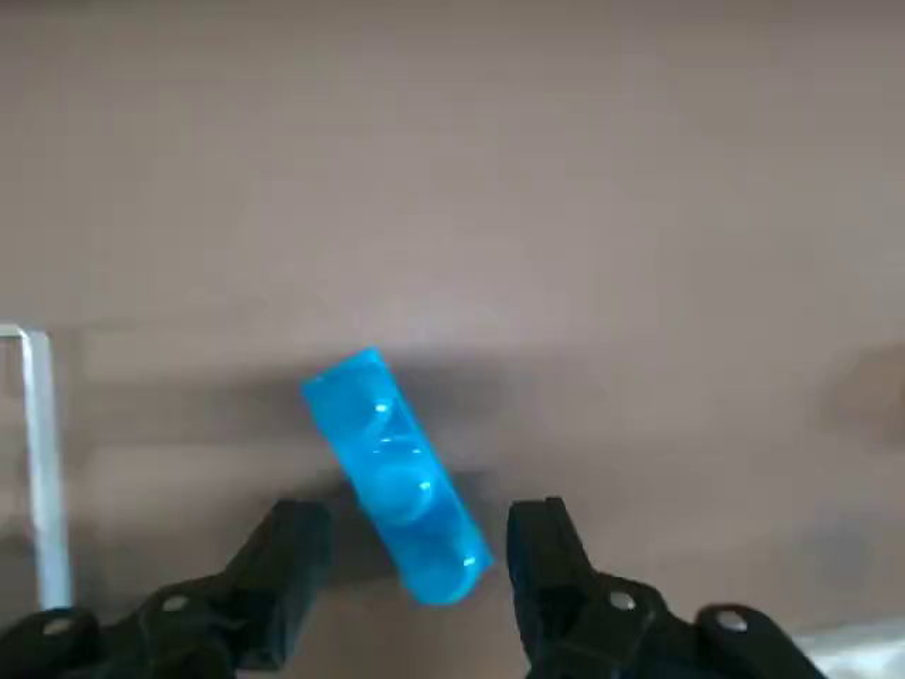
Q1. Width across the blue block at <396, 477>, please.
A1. 32 millimetres

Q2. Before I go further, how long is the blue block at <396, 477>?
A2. 93 millimetres

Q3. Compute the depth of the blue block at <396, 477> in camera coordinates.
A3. 187 millimetres

